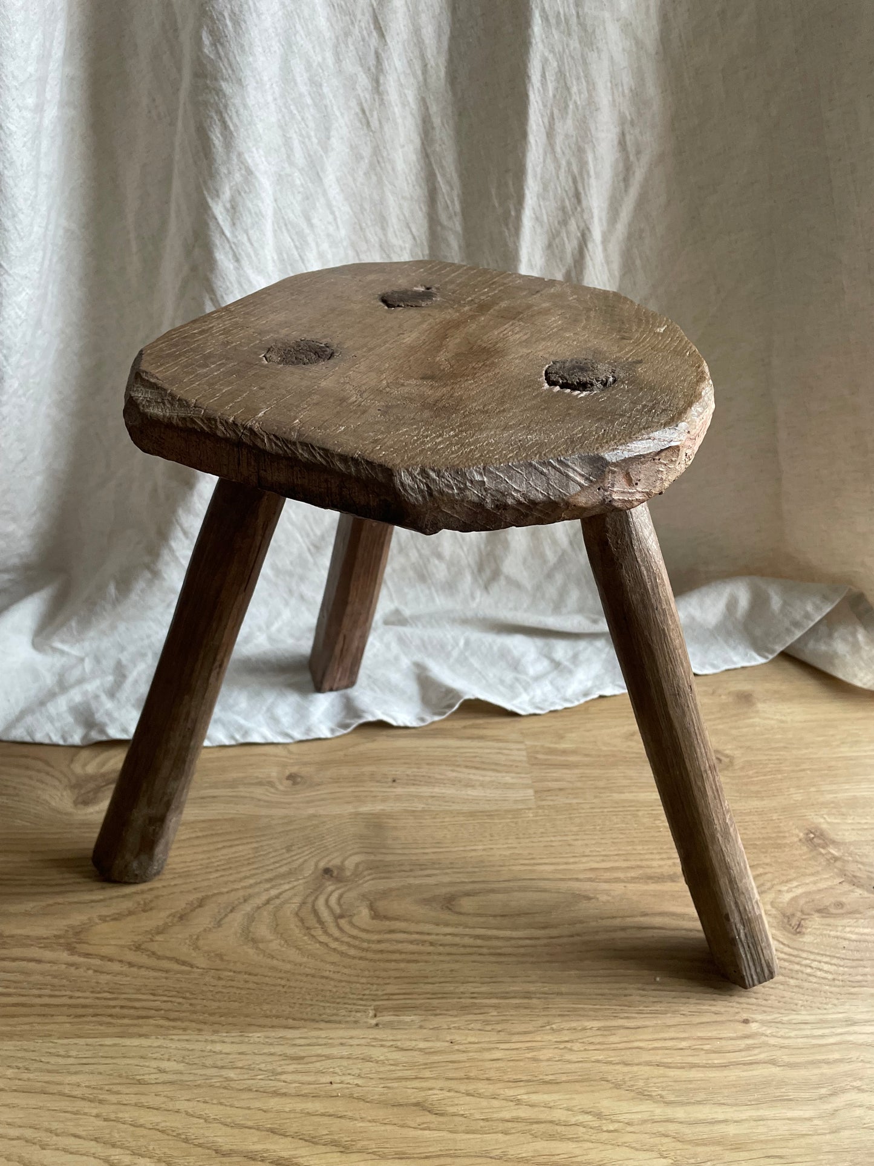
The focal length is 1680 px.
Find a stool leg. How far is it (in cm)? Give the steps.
Position in the image: (677, 739)
Edge pixels: (611, 512), (750, 984)
Size in pixels = sqrt((750 - 611)**2 + (984 - 512)**2) = 492 px
True size ~ 23.0 cm
Distance = focal length * true size / size in pixels = 1680 * 23.0 / 492 = 78.5 cm
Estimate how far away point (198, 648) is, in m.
0.81
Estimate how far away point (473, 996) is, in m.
0.80
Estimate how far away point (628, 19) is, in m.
1.01
